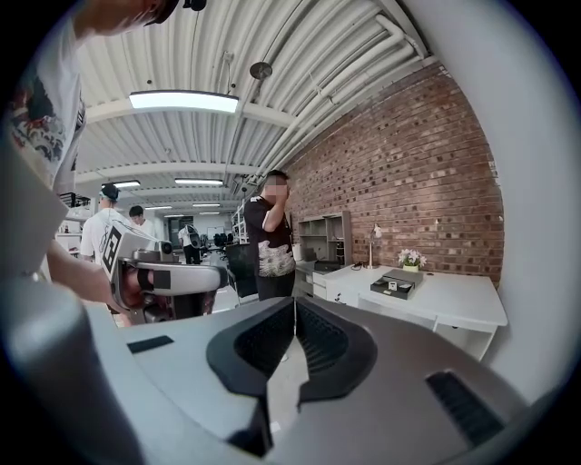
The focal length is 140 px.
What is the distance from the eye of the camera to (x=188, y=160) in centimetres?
257.8

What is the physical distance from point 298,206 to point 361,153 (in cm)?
139.5

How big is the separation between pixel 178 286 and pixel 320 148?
2196 millimetres

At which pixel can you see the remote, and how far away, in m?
[389,285], 0.723 m

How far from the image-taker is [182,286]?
0.360 feet

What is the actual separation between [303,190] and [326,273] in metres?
1.49

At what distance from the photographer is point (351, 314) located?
74 mm

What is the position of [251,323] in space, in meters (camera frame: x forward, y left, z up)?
(0.065, 0.023, -0.051)

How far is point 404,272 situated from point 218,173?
14.483ft

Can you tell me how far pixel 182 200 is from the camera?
3.71 metres

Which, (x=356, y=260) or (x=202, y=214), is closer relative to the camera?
(x=356, y=260)

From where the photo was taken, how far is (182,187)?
3.58 m

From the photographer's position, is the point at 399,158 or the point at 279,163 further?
the point at 279,163

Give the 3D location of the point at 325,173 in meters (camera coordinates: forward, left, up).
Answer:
(1.789, -0.436, 0.797)

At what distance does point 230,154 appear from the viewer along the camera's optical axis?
101.05 inches

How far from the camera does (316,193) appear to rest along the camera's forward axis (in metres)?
2.00

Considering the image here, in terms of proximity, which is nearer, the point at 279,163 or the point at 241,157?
the point at 279,163

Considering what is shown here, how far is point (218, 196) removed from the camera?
4.14m
